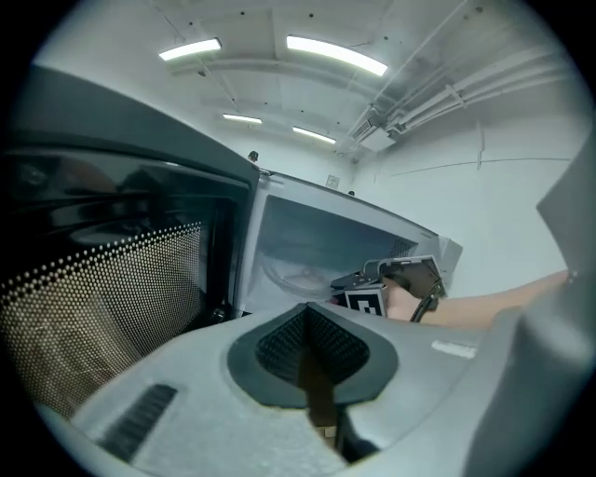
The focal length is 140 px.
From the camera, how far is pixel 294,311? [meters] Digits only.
0.091

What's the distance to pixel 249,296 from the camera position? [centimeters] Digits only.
22.9

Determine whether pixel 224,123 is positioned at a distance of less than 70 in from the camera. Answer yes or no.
no

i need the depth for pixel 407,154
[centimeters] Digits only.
217.7

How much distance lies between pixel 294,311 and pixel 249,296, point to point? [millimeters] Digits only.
172

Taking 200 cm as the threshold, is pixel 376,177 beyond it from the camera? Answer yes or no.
yes

